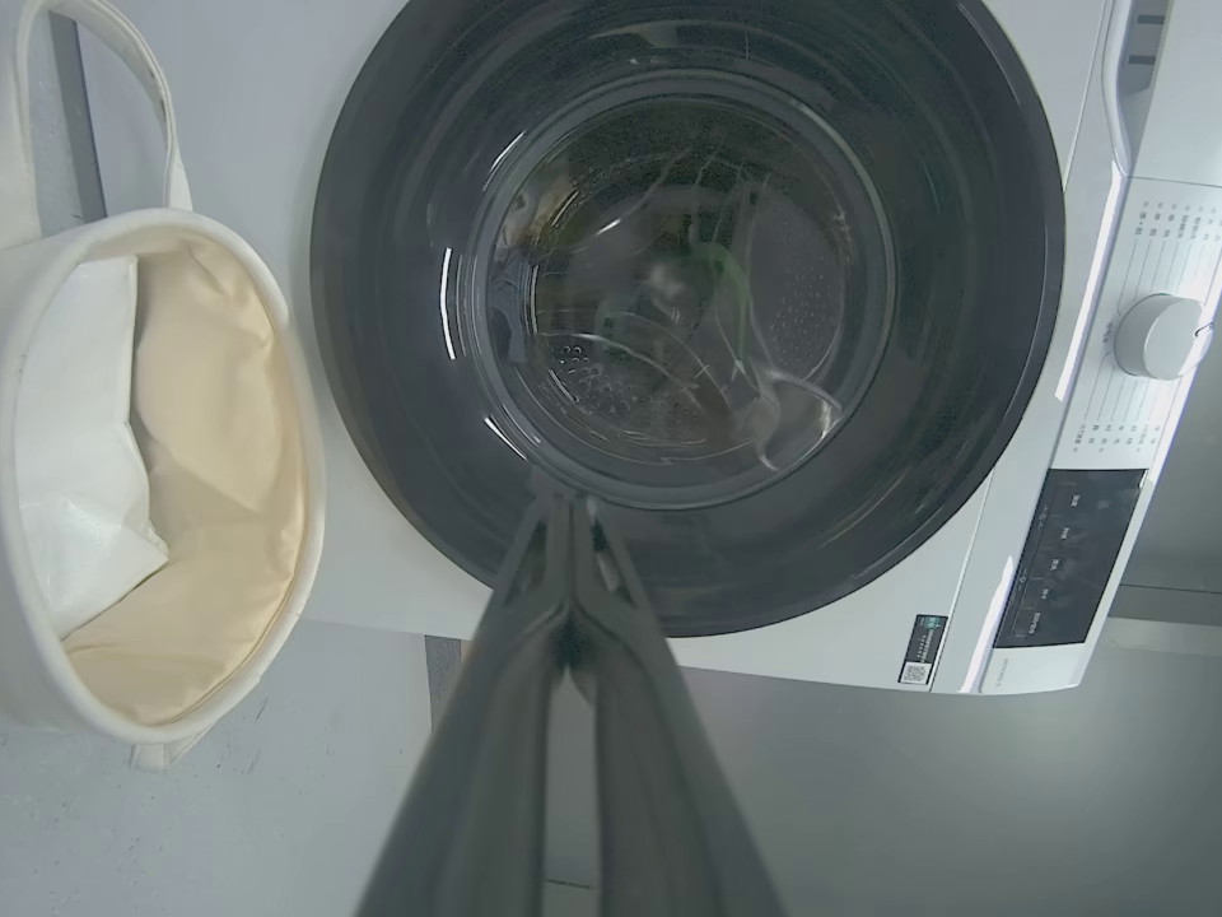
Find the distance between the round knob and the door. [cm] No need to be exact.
It comes to 14 centimeters.
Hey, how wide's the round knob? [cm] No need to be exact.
Somewhere near 6 centimeters.
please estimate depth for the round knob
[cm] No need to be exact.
Its depth is about 40 centimeters.
